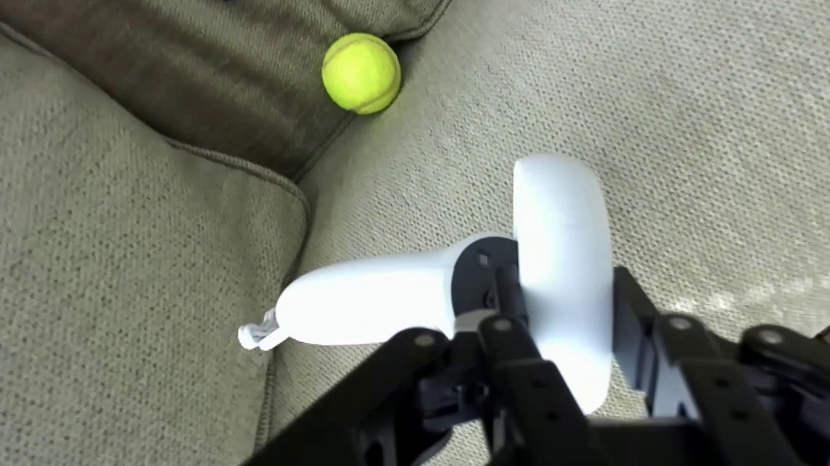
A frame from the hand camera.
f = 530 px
Is the fuzzy yellow-green tennis ball at [361, 74] more than 120 mm wide, edge to edge? No
The back cushion at [138, 259] and the darker seat cushion at [232, 74]: which is further from the camera? The darker seat cushion
